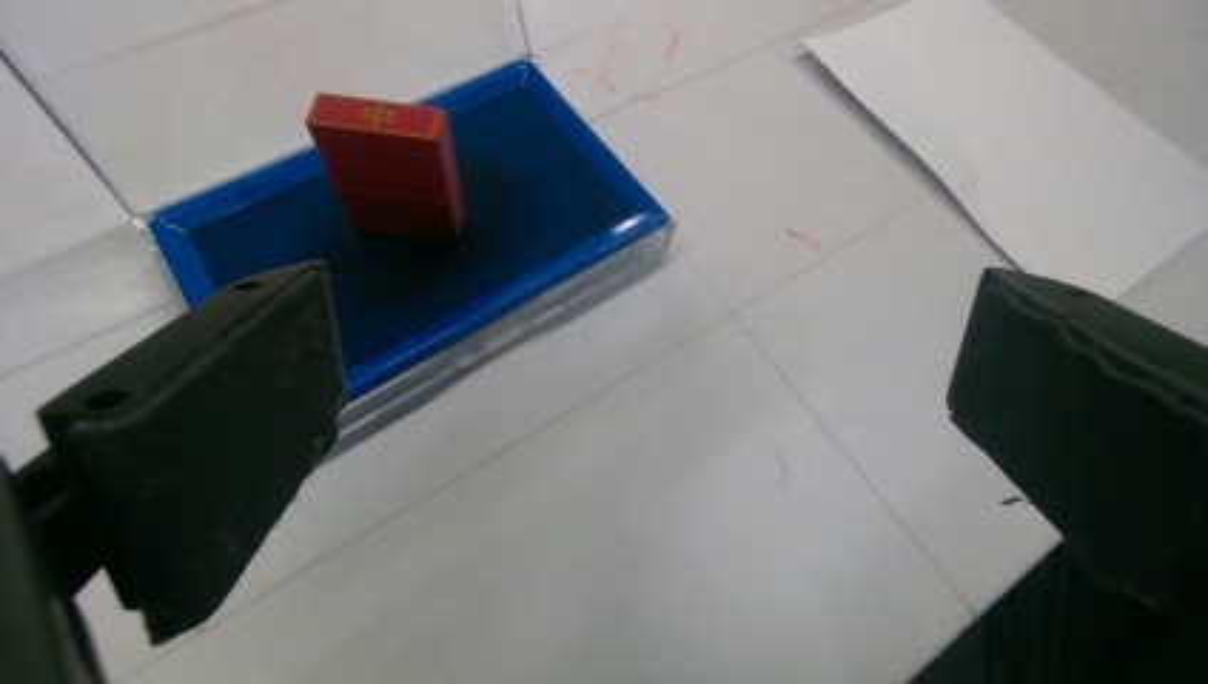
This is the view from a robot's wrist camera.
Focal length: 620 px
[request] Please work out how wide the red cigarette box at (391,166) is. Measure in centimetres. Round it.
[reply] 3
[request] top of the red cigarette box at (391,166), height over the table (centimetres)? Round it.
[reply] 6
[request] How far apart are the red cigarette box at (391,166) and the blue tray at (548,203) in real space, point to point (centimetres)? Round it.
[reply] 5
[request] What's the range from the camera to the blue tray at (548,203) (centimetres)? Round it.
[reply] 19
